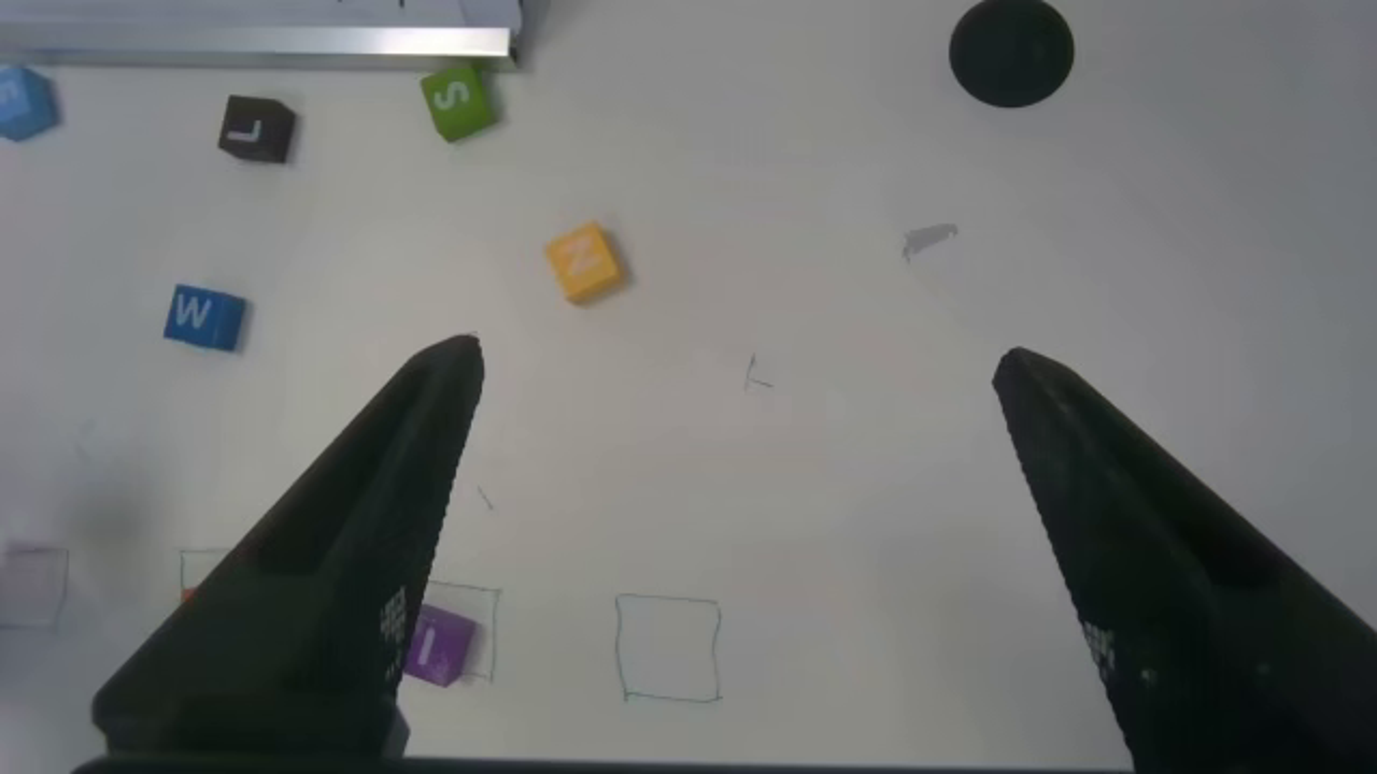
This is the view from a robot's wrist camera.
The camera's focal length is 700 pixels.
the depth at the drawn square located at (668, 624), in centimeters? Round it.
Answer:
33
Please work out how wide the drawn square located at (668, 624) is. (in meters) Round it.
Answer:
0.05
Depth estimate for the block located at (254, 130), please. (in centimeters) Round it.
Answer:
36
